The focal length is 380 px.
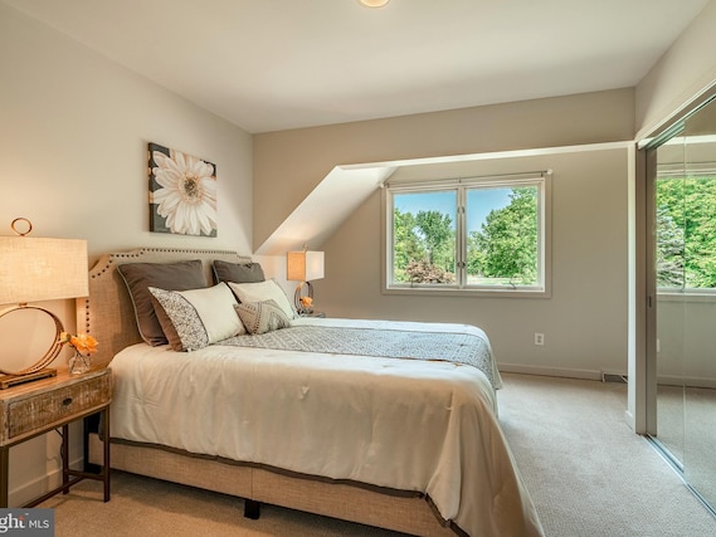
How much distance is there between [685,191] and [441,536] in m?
2.27

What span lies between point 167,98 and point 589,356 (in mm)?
4486

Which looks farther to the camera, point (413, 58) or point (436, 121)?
point (436, 121)

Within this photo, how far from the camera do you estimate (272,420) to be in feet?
5.81

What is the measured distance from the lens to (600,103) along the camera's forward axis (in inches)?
107

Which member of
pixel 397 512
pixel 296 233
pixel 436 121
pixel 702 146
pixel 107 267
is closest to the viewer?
pixel 397 512

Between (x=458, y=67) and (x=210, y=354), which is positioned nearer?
(x=210, y=354)

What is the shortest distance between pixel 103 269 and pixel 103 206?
0.40m

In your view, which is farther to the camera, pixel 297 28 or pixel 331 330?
pixel 331 330

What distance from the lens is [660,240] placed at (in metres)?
2.45

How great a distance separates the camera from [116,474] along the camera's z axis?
2.22m

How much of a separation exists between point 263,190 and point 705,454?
12.3 ft

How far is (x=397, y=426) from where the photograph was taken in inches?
62.1

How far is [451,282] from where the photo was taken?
14.5 feet

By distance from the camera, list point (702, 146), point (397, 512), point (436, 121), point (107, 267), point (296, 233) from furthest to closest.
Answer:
1. point (296, 233)
2. point (436, 121)
3. point (107, 267)
4. point (702, 146)
5. point (397, 512)

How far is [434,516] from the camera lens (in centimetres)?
154

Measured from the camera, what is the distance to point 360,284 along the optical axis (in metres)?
4.72

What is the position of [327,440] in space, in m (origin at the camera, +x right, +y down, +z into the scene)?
(-0.13, 0.76, 1.67)

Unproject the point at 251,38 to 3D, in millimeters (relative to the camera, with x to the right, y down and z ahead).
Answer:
(-596, -1290, 2138)

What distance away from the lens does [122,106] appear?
2495 mm

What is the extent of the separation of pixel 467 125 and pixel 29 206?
2897 mm

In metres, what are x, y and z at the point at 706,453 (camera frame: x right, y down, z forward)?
(1.81, 0.96, 1.90)

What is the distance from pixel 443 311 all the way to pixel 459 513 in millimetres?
3017
